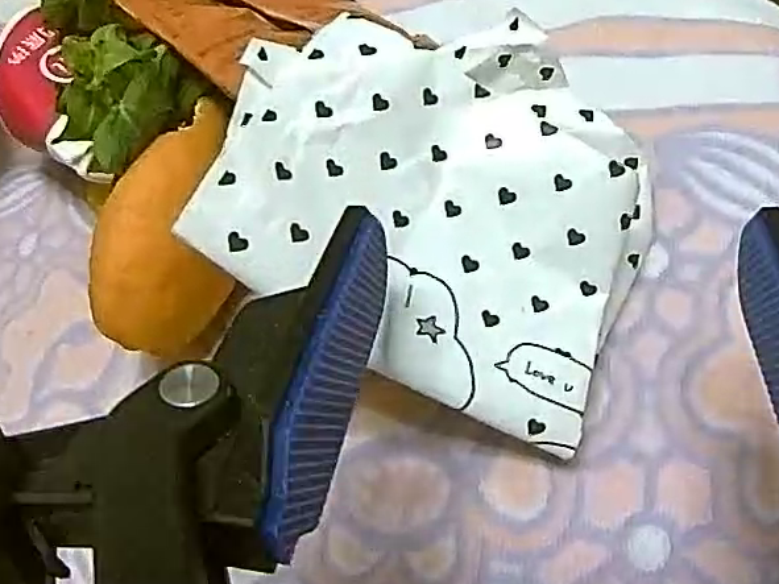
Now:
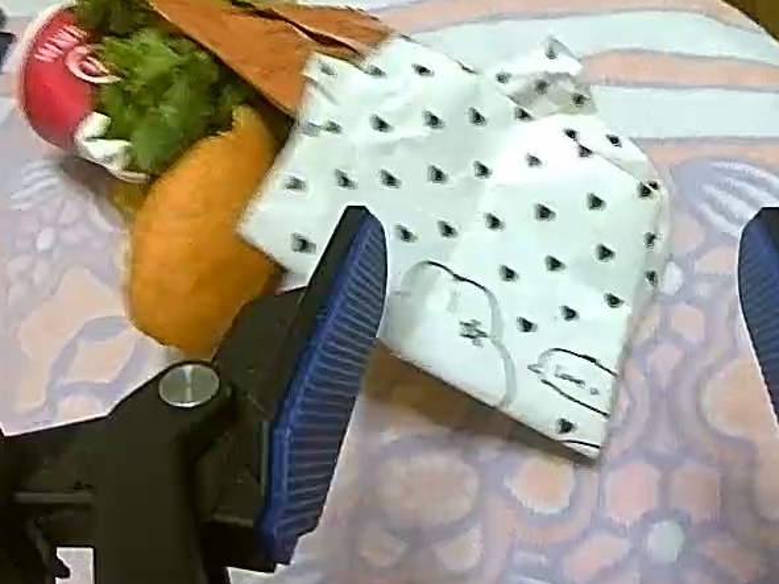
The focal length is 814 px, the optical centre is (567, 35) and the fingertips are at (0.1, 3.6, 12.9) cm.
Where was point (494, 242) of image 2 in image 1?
[454, 230]
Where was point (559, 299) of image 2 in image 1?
[527, 289]
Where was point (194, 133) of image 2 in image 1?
[152, 130]
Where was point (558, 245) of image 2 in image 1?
[524, 231]
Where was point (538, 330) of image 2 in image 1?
[504, 323]
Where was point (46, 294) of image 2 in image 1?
[29, 300]
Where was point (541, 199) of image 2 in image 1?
[503, 182]
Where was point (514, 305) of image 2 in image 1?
[477, 297]
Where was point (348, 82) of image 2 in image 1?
[286, 67]
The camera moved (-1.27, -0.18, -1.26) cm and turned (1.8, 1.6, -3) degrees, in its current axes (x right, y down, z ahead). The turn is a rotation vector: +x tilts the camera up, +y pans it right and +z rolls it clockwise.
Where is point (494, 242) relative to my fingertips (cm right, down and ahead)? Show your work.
In image 1: (454, 230)
Lens distortion: small
With the camera's turn undone = (454, 230) rotated by (-1.8, -1.6, 3) degrees = (419, 251)
Disparity in x = 419 − 494 = -75 px
Pixels from centre = 419 − 567 = -148 px
Depth = (focal length × move right − pixels from centre × move ahead) ÷ disparity = (814 × (-1.27) − (-148) × (-1.26)) ÷ (-75) = (-1033.78 − 186.48) ÷ (-75) = -1220.26 ÷ (-75) = 16.3 cm
Right of the camera ≈ -1.5 cm
Down from the camera ≈ 4.3 cm
Offset = (right, down, depth) − fingertips = (-1.5, 4.3, 16.3) − (0.1, 3.6, 12.9) = (-1.6, 0.7, 3.4) cm
Between the fingers? no
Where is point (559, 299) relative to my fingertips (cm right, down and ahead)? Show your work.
In image 1: (527, 289)
Lens distortion: small
With the camera's turn undone = (527, 289) rotated by (-1.8, -1.6, 3) degrees = (490, 315)
Disparity in x = 490 − 559 = -69 px
Pixels from centre = 490 − 567 = -77 px
Depth = (focal length × move right − pixels from centre × move ahead) ÷ disparity = (814 × (-1.27) − (-77) × (-1.26)) ÷ (-69) = (-1033.78 − 97.02) ÷ (-69) = -1130.8 ÷ (-69) = 16.4 cm
Right of the camera ≈ -0.2 cm
Down from the camera ≈ 5.5 cm
Offset = (right, down, depth) − fingertips = (-0.2, 5.5, 16.4) − (0.1, 3.6, 12.9) = (-0.3, 1.9, 3.5) cm
Between the fingers? no
